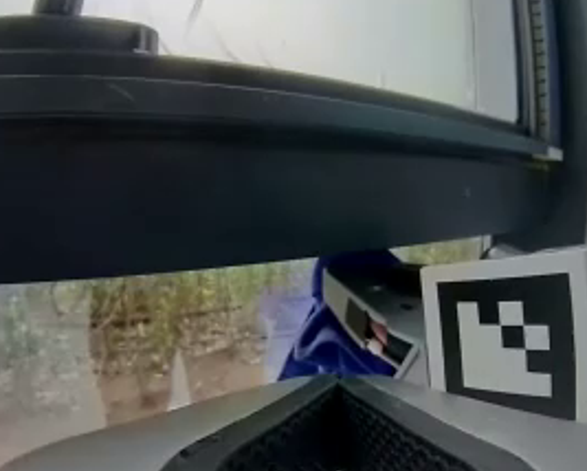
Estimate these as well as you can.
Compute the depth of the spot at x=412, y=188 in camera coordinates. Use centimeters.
That's 22.2 cm.
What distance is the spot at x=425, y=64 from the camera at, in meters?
Around 0.282 m.
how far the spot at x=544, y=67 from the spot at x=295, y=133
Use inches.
Approximately 11.0 in.
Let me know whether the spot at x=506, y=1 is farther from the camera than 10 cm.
yes
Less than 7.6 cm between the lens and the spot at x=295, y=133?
no
